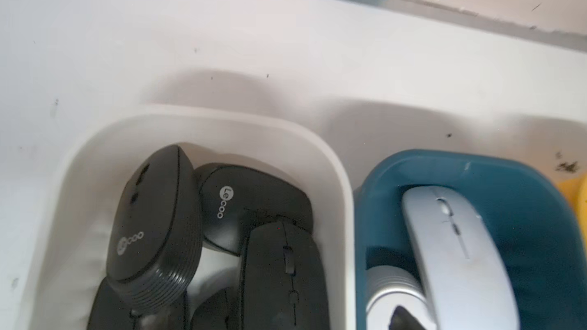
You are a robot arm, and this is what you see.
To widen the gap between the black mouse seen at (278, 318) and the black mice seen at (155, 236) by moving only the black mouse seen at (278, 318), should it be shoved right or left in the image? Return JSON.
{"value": "right"}

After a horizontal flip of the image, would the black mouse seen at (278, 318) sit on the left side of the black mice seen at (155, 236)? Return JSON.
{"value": "yes"}

